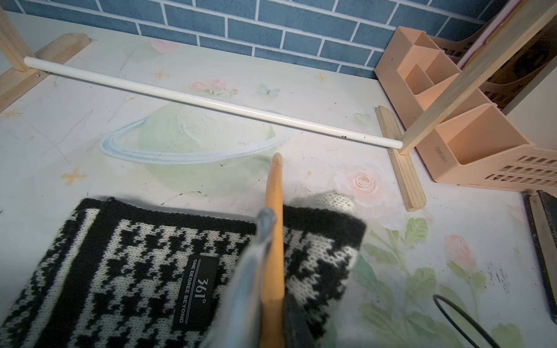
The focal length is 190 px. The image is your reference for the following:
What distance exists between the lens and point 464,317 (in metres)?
0.228

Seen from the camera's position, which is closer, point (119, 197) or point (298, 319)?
point (298, 319)

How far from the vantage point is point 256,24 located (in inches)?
16.69

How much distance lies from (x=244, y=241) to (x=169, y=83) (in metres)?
0.295

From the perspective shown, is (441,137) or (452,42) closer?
(441,137)

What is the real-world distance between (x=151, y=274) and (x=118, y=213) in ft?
0.237

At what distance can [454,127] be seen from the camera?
0.329 meters

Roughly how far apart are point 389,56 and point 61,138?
61.4cm

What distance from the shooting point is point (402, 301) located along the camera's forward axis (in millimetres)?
225

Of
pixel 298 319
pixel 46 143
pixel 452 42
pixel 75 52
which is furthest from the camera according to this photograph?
pixel 452 42

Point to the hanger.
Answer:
(275, 180)

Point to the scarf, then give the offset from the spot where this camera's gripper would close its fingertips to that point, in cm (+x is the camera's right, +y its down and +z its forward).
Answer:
(144, 246), offset (-12.6, 0.5, 9.7)

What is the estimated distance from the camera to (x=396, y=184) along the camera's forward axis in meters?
0.317

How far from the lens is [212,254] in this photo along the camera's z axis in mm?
200

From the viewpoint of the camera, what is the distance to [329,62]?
19.36 inches

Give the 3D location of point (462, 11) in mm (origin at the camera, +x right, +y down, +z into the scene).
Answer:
(406, -353, 418)

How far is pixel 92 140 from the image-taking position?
25.2 centimetres

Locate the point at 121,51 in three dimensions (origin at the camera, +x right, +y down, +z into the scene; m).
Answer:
(-0.274, -0.232, 0.355)

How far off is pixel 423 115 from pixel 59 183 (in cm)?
48.7
